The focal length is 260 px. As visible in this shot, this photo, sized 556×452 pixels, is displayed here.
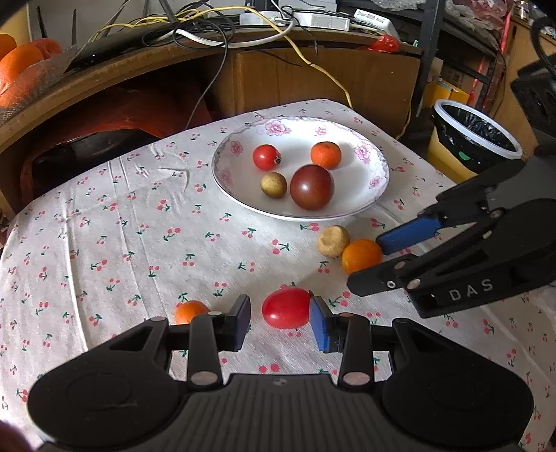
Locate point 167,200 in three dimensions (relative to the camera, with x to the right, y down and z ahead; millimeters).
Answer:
(-119, -43, 255)

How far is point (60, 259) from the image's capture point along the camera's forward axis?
0.20 m

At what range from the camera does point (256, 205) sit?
23.3cm

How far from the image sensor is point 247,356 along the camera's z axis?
0.538 feet

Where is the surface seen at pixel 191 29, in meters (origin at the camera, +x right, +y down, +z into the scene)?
(-0.129, -0.311, 0.268)

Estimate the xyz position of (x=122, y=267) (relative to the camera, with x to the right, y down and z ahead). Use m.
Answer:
(-0.141, 0.023, 0.201)

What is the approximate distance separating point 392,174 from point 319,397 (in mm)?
298

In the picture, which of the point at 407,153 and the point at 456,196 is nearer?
the point at 456,196

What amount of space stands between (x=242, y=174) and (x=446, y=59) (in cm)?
129.5

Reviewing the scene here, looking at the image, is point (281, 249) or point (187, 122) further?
point (187, 122)

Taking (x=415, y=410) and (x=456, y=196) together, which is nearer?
(x=415, y=410)

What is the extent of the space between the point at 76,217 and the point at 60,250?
1.81 inches

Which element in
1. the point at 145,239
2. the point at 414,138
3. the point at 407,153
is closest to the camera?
the point at 145,239

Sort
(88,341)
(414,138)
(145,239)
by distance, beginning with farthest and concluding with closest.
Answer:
(414,138) > (145,239) > (88,341)

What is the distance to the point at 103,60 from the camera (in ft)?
0.82

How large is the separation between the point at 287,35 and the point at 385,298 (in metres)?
0.38

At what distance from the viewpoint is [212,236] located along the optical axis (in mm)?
229

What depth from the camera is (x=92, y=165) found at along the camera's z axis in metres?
0.33

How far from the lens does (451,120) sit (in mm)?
427

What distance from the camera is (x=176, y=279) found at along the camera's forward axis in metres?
0.20

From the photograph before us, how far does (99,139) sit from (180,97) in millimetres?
189

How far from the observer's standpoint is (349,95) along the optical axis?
0.43m

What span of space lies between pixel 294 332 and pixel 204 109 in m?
0.43
